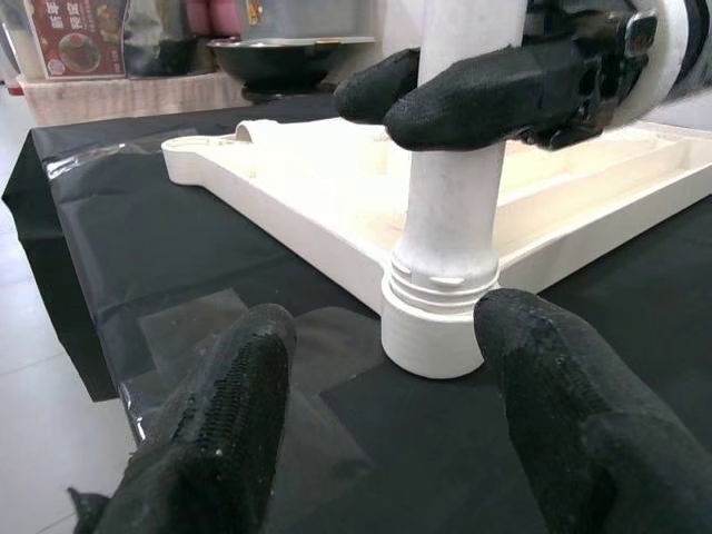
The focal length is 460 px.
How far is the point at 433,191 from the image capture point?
0.569ft

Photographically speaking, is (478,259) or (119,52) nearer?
(478,259)

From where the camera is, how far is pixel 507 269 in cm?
23.0

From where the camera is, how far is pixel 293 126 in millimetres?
443

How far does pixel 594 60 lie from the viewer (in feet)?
0.495

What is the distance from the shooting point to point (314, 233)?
10.89 inches

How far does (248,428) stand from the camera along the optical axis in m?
0.067

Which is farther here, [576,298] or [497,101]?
[576,298]

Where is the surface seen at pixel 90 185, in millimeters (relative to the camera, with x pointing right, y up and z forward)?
(-246, 78, 413)

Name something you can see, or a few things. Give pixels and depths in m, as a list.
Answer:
- socket (434, 327): 0.189 m

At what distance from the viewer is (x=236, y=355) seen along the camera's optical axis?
0.076m

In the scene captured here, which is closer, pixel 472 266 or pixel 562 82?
pixel 562 82

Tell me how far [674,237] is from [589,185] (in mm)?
77

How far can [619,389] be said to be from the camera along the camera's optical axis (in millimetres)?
63

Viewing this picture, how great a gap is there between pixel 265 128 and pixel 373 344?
0.276 m

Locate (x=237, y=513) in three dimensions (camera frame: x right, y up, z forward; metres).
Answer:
(-0.017, -0.034, 0.063)

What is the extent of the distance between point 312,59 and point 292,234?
0.788m

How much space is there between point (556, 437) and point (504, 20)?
0.132 metres
